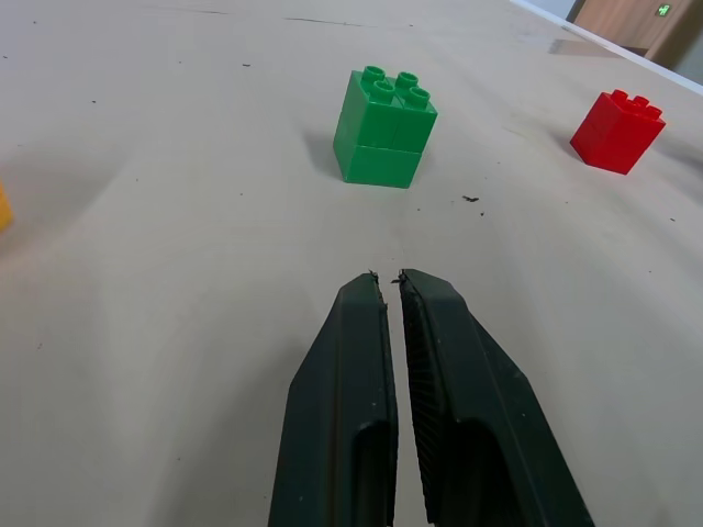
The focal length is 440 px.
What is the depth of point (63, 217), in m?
0.137
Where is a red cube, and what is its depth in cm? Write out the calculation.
Location: (621, 126)
Endpoints: (590, 111), (643, 152)
Span in pixels = sqrt((643 - 590)^2 + (152 - 111)^2) = 67 px
Actual span: about 4.1 cm
Distance from the camera = focal length * actual span / span in pixels = 440 * 4.1 / 67 = 26.9 cm
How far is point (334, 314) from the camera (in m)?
0.079
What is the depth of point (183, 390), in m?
0.106
